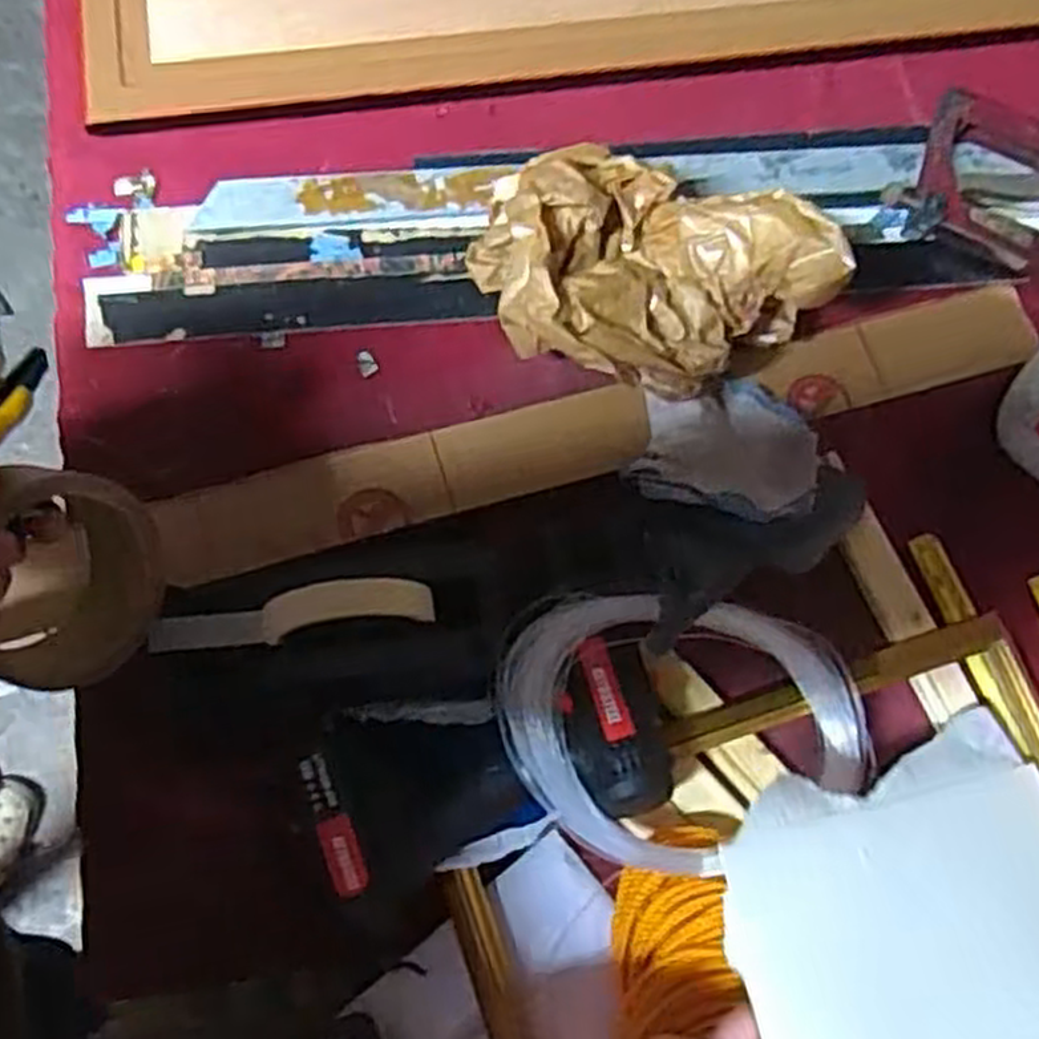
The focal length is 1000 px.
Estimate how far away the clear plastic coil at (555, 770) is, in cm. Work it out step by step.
Edges: (502, 736), (870, 736)
True span ≈ 20.5 cm
Apparent span = 870 - 502 = 368 px
Depth = focal length · true span / apparent span = 1000 · 20.5 / 368 = 55.7 cm
